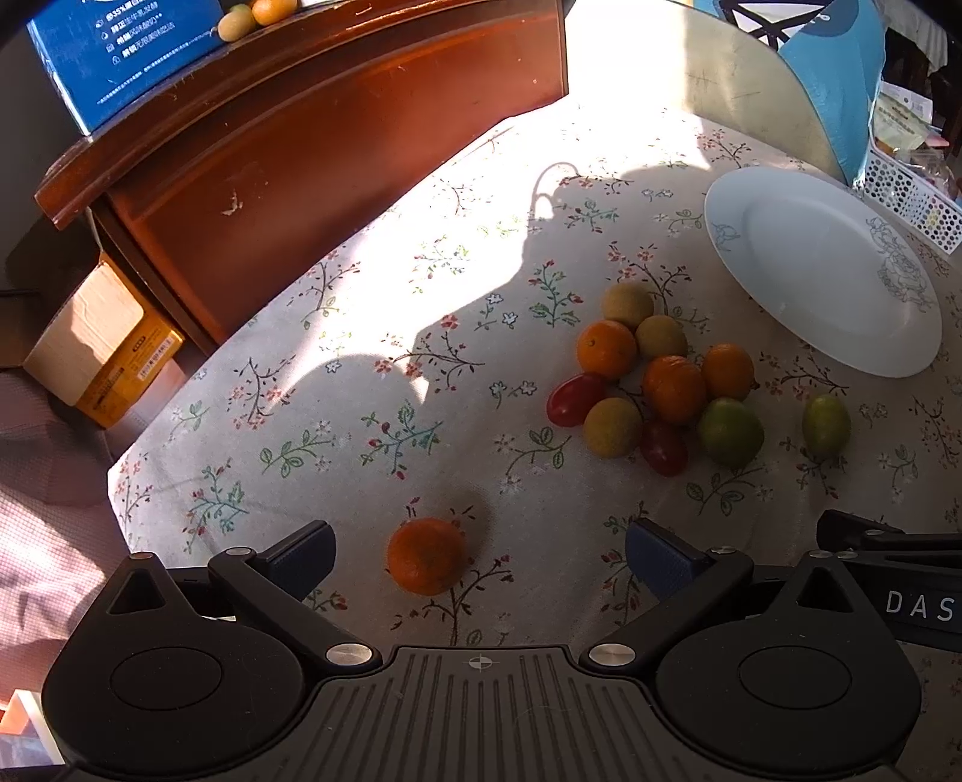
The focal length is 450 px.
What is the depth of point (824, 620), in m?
0.056
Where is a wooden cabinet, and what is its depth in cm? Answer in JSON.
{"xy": [299, 150], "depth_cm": 24.2}
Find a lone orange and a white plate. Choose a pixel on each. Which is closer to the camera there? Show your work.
Lone orange: pixel (425, 554), depth ≈ 16.1 cm
White plate: pixel (781, 300), depth ≈ 21.6 cm
Compare the depths: 16.1 < 21.6
Closer to the camera: lone orange
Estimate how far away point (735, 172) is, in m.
0.269
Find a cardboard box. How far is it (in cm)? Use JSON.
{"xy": [103, 344], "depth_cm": 28.7}
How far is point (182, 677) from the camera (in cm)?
4.7
